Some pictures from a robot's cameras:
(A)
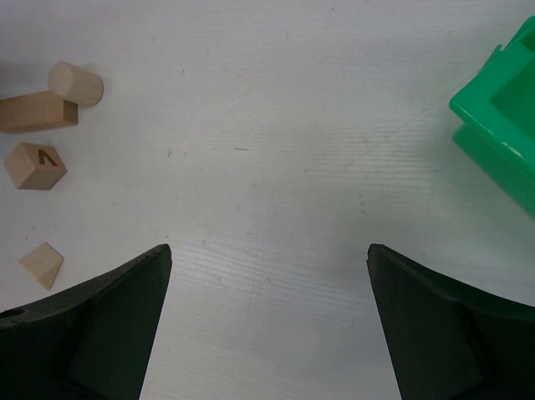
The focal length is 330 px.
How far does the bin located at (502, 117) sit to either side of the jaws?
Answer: Right 8.8 centimetres
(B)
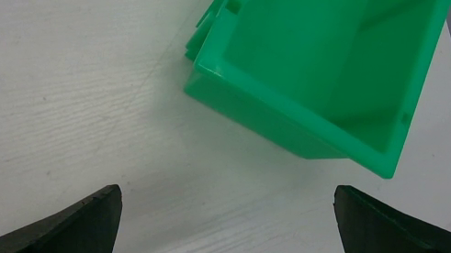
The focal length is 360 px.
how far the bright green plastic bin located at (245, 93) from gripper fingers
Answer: ~4.2 centimetres
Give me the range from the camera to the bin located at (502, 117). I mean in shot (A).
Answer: ~12.4 centimetres
